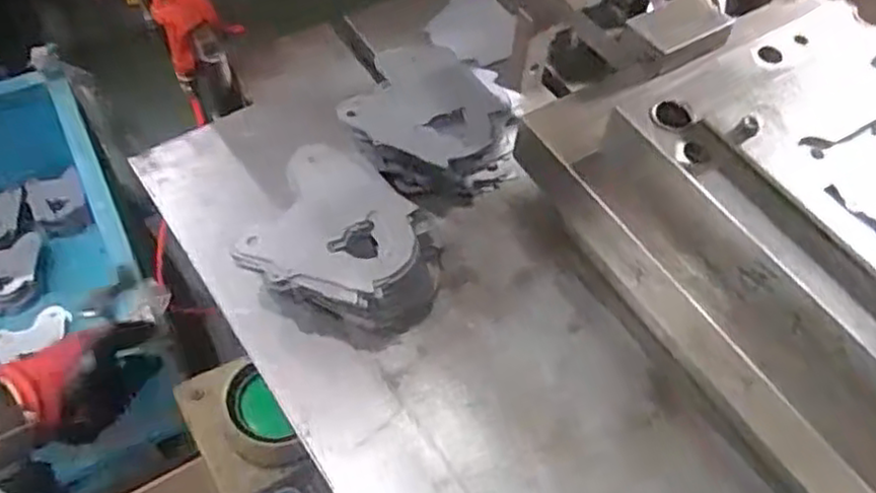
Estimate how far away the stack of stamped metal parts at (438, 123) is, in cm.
70.5
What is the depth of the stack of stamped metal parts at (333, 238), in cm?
62.3
